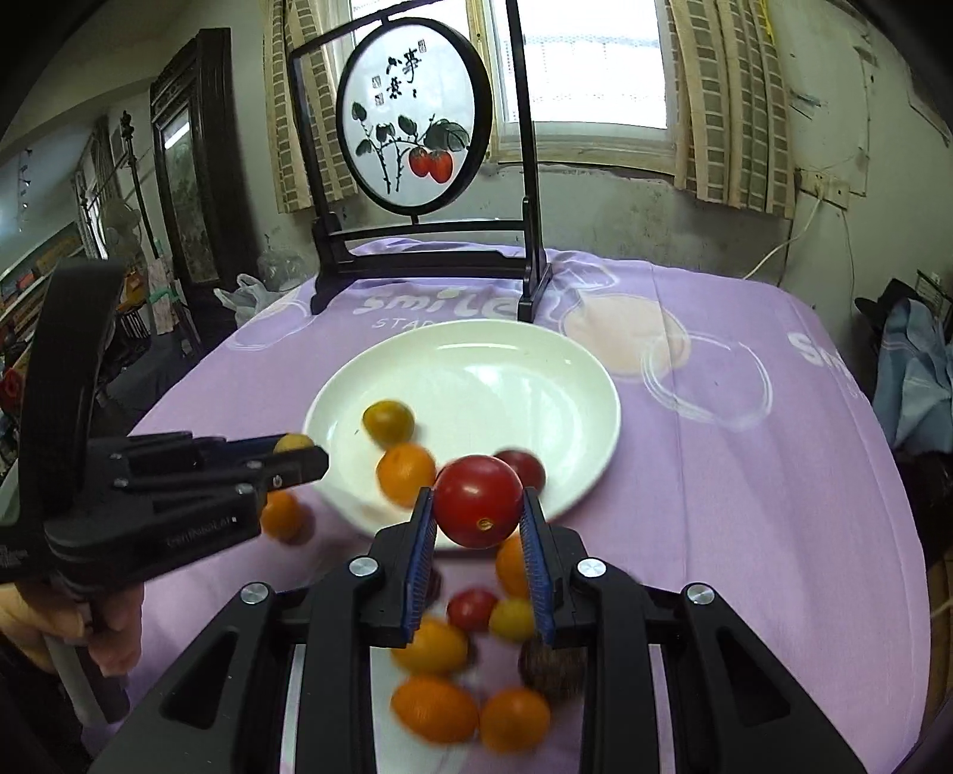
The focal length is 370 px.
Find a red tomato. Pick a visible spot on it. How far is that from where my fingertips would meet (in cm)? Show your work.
Where the fingertips would meet: pixel (481, 507), depth ≈ 12.9 cm
Red tomato: pixel (476, 500), depth ≈ 10.5 cm
Forward = object depth − fingertip depth = 10.5 − 12.9 = -2.4 cm
Right of the fingertips ≈ -0.2 cm
Down from the fingertips ≈ -0.9 cm
Straight-line distance = √(forward² + right² + down²) = √((-2.4)² + (-0.2)² + (-0.9)²) = 2.6 cm
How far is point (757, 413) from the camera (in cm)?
26.8
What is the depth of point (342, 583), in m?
0.067
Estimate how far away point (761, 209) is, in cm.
59.0
